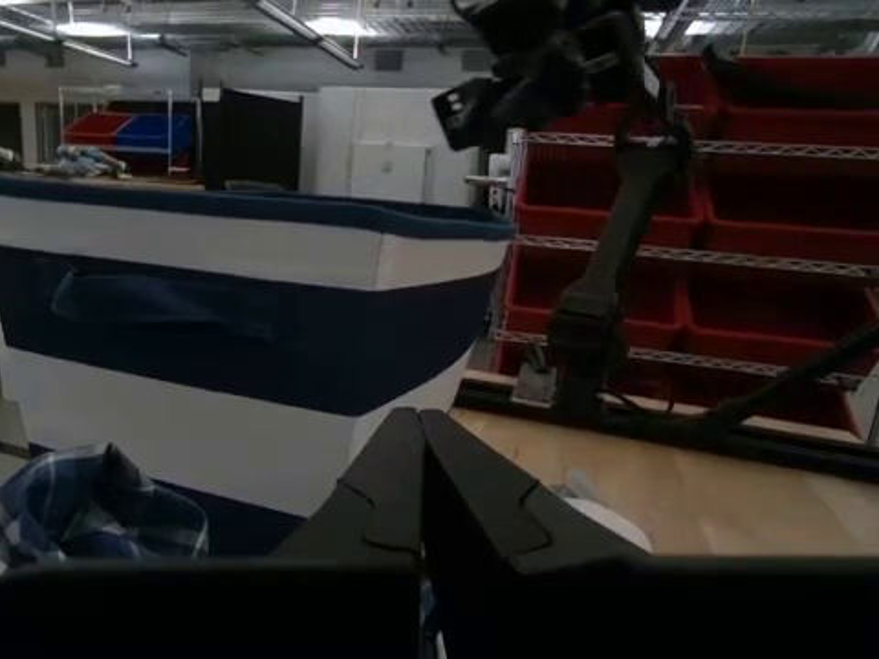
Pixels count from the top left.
Q: After a pan to centre the bin at x=229, y=321 that goes twice as far as needed, on which side of centre does the bin at x=229, y=321 end up, right or left?
A: right
Q: For the shortest reach from an image edge to the plaid shirt at x=79, y=506, should the arm enter from the left or right edge?
A: left
